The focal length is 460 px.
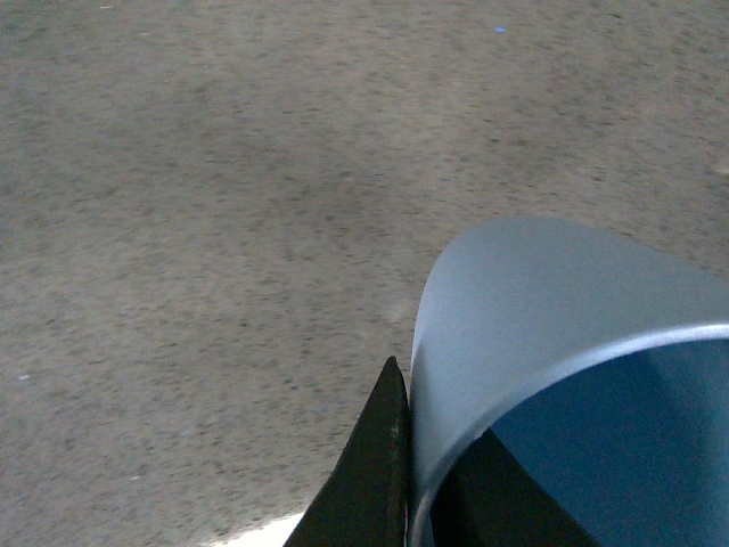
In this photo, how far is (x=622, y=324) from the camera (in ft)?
0.206

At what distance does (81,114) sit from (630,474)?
0.306 metres

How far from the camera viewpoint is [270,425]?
0.847 ft

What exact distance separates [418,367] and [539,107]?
0.217 meters

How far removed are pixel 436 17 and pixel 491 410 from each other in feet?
0.847

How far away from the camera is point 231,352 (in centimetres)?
25.8

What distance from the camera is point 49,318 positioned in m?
0.257

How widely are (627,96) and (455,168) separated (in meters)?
0.103

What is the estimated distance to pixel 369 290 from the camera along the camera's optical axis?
0.842ft

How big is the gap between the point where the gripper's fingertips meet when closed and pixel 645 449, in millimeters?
71

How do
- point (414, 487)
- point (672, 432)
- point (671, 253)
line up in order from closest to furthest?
point (414, 487) < point (672, 432) < point (671, 253)

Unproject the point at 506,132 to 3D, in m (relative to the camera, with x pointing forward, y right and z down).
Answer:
(0.256, 0.080, -0.083)

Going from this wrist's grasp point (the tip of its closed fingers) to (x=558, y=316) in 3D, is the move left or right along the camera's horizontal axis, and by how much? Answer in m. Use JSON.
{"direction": "right", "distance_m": 0.022}

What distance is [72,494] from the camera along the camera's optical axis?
0.259 metres

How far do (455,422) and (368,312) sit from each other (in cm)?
19.1

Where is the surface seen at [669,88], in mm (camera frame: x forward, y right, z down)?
(251, 170, -107)

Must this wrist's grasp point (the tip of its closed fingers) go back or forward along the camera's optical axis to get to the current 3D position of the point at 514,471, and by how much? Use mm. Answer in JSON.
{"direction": "back", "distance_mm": 35}

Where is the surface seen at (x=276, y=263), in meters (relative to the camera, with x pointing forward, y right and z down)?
(0.257, -0.049, -0.009)

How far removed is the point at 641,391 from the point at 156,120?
26.5cm

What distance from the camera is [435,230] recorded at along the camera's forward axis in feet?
0.838

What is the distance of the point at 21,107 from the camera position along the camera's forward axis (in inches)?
10.10

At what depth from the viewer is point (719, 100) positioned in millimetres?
250

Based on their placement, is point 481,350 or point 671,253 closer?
point 481,350

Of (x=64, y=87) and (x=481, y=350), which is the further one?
(x=64, y=87)

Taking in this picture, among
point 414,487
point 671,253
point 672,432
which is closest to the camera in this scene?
point 414,487

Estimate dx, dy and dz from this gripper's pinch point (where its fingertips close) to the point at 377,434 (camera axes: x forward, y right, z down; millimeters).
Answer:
(-28, -7, 4)
